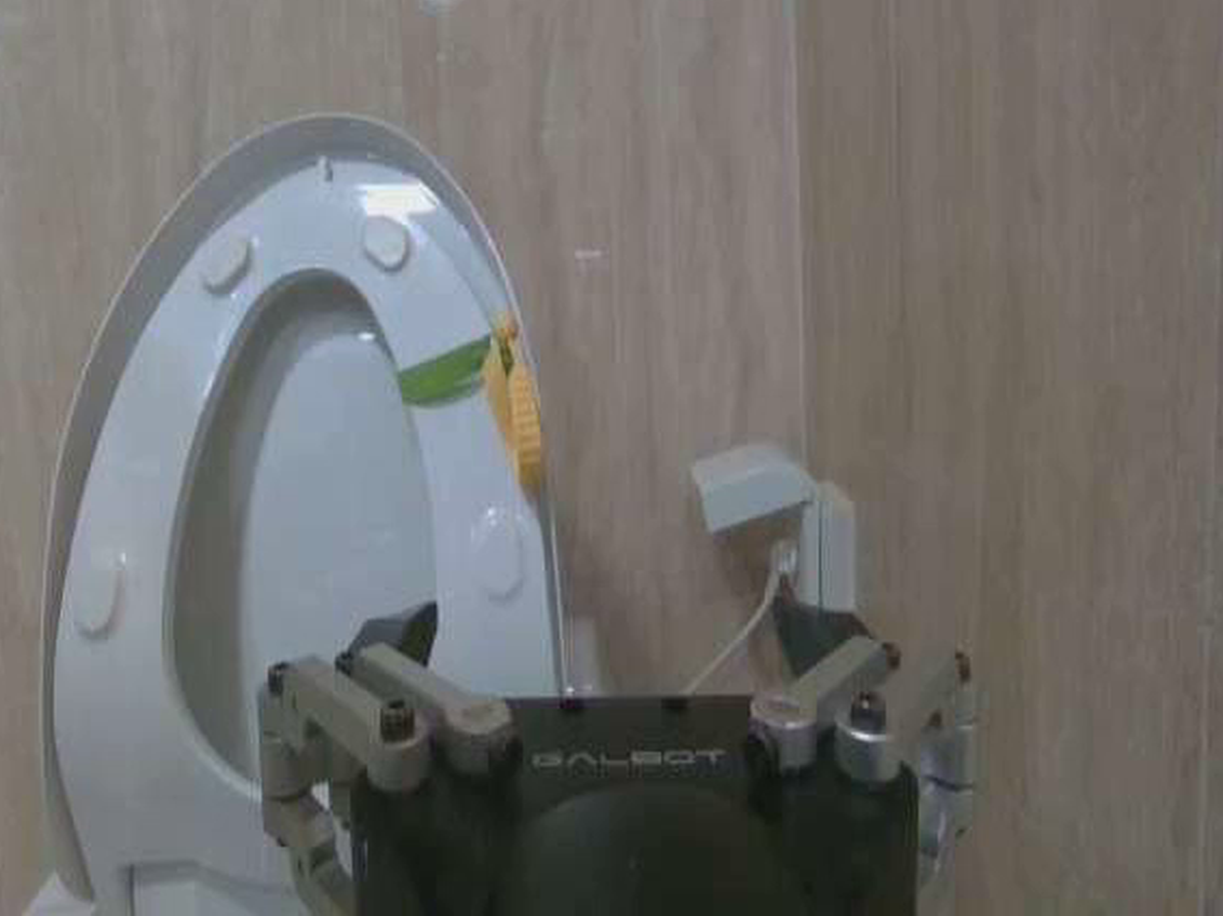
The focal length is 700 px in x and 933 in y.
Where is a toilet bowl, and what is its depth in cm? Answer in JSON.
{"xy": [299, 463], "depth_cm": 57.8}
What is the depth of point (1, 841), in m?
0.85
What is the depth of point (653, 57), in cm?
82.1
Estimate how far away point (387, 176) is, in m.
0.58
